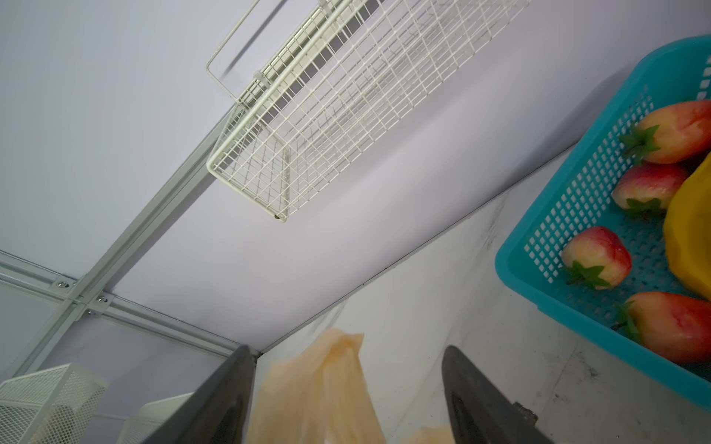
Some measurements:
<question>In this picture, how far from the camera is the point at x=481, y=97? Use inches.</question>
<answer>14.7 in</answer>
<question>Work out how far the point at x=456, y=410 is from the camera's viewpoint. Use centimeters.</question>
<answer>8.4 cm</answer>
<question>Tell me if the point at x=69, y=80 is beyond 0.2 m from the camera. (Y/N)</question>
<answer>Y</answer>
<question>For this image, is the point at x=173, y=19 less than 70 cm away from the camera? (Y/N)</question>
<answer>Y</answer>
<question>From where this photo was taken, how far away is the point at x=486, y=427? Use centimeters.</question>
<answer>6.6 cm</answer>
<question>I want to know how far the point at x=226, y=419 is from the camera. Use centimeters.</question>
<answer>7.8 cm</answer>
